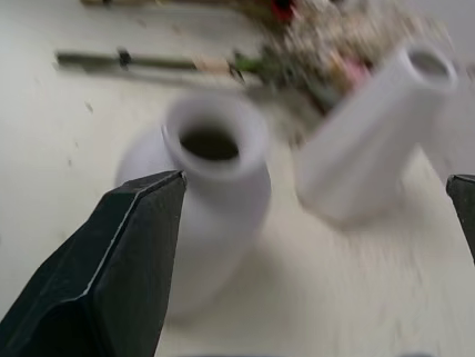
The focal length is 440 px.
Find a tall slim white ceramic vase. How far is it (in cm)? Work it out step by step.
Location: (351, 164)
Edge pixels: (317, 213), (446, 58)
Apparent size = √((446 − 317)² + (213 − 58)²) = 202 px
True size ≈ 14.4 cm
Distance = focal length × true size ÷ apparent size = 440 × 14.4 ÷ 202 = 31.4 cm
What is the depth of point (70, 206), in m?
0.278
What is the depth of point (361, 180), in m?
0.305
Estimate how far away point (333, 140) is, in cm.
31.2
